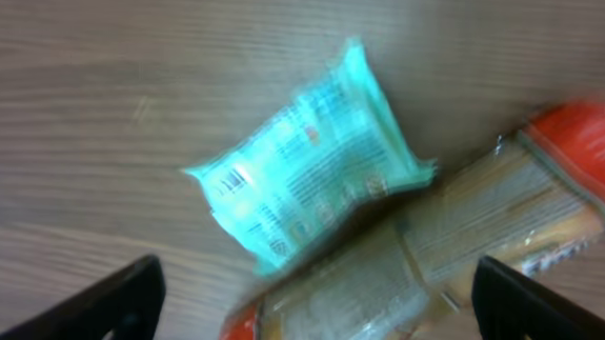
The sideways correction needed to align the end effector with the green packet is 4 millimeters right.
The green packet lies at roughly 187 millimeters from the camera.
